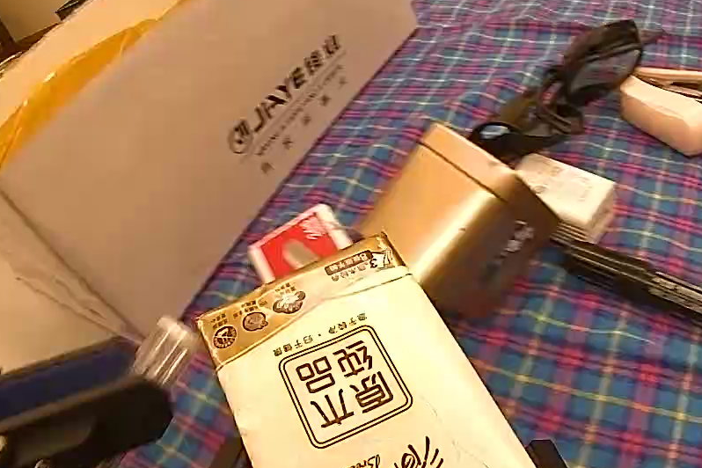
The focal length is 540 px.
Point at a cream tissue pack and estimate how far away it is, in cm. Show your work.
Position in the image: (367, 426)
Endpoints: (252, 463), (470, 362)
Span in the image = √((470 - 252)² + (463 - 362)²) = 240 px
True span ≈ 4.9 cm
Distance from the camera = focal length · true span / span in the image = 540 · 4.9 / 240 = 11.0 cm
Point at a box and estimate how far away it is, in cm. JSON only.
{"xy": [213, 109], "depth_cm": 24.6}
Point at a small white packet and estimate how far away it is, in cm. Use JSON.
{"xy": [569, 193], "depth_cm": 20.5}
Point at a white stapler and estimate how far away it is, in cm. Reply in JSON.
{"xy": [670, 109], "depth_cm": 21.6}
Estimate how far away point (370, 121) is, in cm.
31.0
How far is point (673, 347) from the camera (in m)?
0.174
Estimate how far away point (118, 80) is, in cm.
19.7
